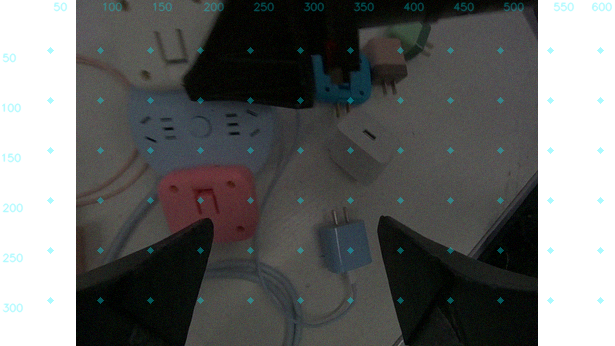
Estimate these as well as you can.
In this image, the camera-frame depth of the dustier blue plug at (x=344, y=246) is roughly 0.26 m.
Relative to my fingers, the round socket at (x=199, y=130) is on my left.
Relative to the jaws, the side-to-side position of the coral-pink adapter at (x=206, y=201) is 0.07 m to the left.
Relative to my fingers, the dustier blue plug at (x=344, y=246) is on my right.
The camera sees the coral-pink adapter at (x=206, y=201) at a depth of 0.20 m.
